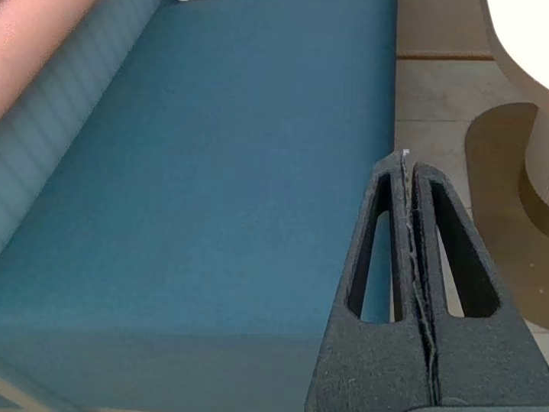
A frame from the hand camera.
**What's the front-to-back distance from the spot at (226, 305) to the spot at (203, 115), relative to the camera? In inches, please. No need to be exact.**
~9 inches.

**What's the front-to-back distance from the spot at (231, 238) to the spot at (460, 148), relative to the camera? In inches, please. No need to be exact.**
~24 inches.

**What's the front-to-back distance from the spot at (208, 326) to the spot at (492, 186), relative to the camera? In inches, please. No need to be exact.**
~22 inches.

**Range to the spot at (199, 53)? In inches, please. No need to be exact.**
~40 inches.

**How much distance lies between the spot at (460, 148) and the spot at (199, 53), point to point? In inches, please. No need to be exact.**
~29 inches.

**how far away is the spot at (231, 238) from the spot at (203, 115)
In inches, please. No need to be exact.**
~11 inches.

